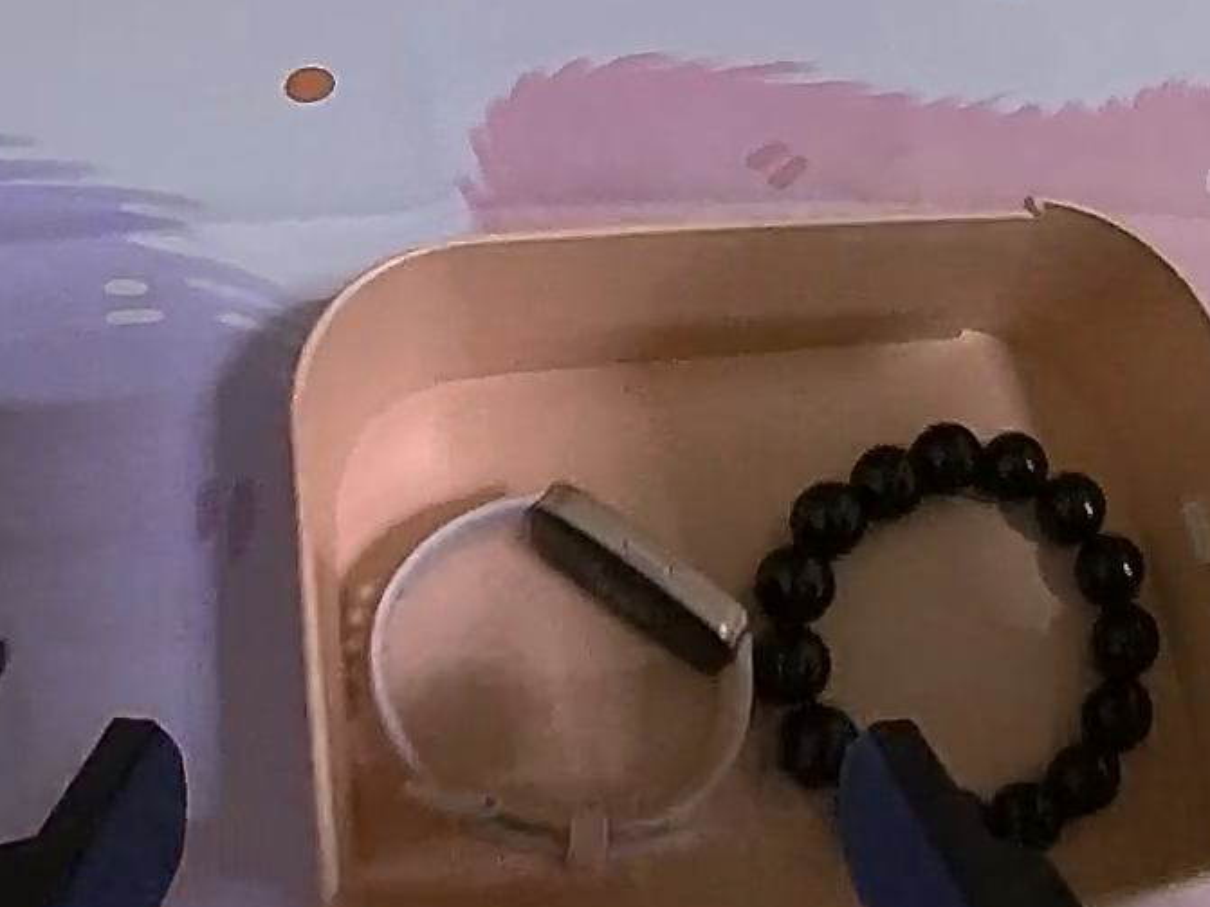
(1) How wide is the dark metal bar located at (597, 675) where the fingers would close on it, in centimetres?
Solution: 7.1 centimetres.
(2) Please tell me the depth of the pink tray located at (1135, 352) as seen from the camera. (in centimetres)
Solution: 20.8 centimetres.
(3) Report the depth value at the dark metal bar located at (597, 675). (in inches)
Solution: 7.9 inches.
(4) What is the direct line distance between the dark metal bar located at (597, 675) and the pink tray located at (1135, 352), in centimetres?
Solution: 13.2 centimetres.
